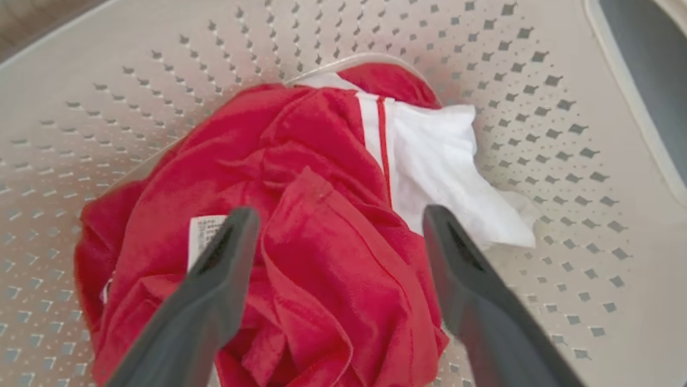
The estimated depth of the point at column 309, row 30 from the camera is 21 cm.
The z-distance from the camera to the point at column 276, row 219 is 17 cm.
Measured from the camera, the point at column 21, row 71 is 13 cm away.
The distance from the point at column 369, row 251 to the point at column 4, row 63 is 15 cm.
Looking through the camera, the point at column 4, row 63 is about 12 cm away.
Along the camera's viewing axis, the point at column 648, row 94 is 33 cm out.
